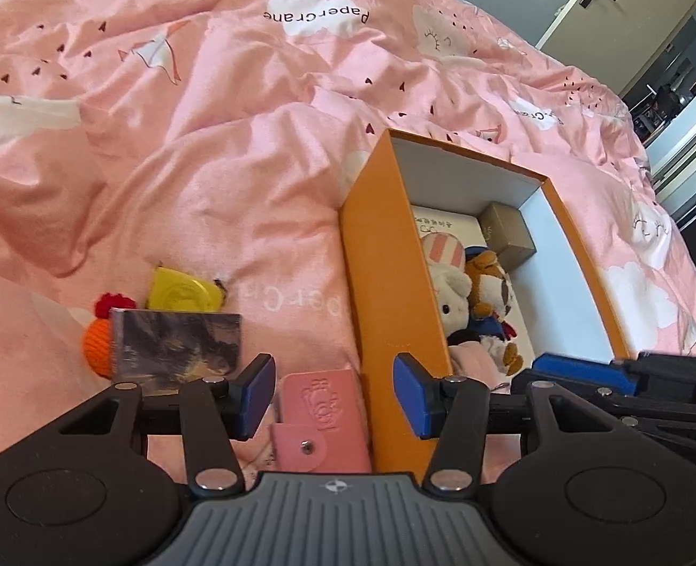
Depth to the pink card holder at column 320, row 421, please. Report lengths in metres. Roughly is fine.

0.27 metres

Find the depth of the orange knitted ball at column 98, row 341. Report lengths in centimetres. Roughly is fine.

21 centimetres

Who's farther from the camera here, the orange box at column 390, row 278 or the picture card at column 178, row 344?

the orange box

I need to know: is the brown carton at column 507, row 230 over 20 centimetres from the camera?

yep

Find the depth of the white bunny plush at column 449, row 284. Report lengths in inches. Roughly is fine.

13 inches

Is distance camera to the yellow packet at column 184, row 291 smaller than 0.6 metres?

yep

